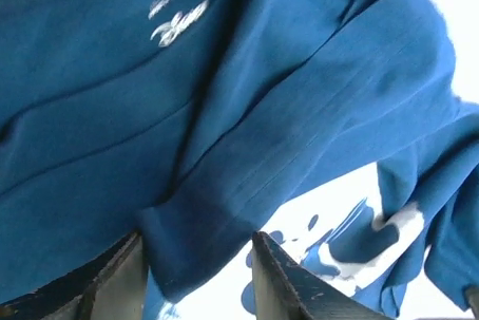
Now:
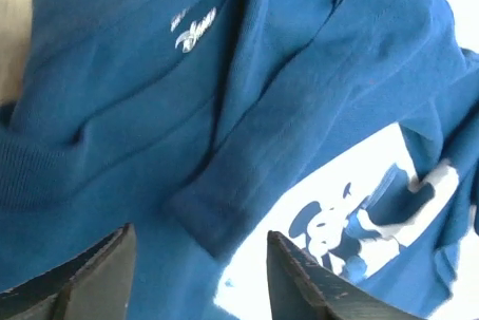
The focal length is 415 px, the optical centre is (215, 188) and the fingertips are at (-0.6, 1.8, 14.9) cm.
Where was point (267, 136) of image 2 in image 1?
[245, 165]
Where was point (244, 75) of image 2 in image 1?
[230, 87]
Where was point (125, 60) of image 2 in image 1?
[83, 44]
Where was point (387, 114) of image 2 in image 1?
[370, 152]
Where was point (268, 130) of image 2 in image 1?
[247, 158]
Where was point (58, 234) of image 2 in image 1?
out of view
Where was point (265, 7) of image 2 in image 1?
[267, 13]
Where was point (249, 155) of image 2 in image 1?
[221, 183]
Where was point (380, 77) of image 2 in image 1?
[374, 114]
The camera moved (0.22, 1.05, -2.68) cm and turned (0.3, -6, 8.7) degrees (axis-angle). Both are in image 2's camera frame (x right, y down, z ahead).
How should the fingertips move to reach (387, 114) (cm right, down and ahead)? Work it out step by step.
Match in image 1: (370, 152)
Lens distortion: small
Corrected for the turn = (370, 152) rotated by (-0.3, 6, -8.7) degrees = (414, 125)
Shift in x = 414 - 387 = 27 px
Pixels from centre = 414 - 215 = 199 px
Depth = (focal length * move right - pixels from centre * move ahead) / shift = (415 * 0.22 - 199 * (-2.68)) / 27 = (91.3 - (-533.32)) / 27 = 624.62 / 27 = 23.1 cm
Right of the camera = (x - centre x) * depth / focal length = (387 - 215) * 23.1 / 415 = 9.6 cm
Down from the camera = (y - centre y) * depth / focal length = (114 - 188) * 23.1 / 415 = -4.1 cm
Offset = (right, down, depth) - fingertips = (9.6, -4.1, 23.1) - (-0.6, 1.8, 14.9) = (10.2, -5.9, 8.2) cm
Between the fingers? no
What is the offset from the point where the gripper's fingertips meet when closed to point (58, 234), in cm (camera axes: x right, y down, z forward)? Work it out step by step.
Match in image 1: out of view, so can't triangulate
Depth: about 14.4 cm
Right of the camera = (x - centre x) * depth / focal length = (58 - 215) * 14.4 / 415 = -5.4 cm
Down from the camera = (y - centre y) * depth / focal length = (234 - 188) * 14.4 / 415 = 1.6 cm
Offset = (right, down, depth) - fingertips = (-5.4, 1.6, 14.4) - (-0.6, 1.8, 14.9) = (-4.8, -0.2, -0.5) cm
Between the fingers? maybe
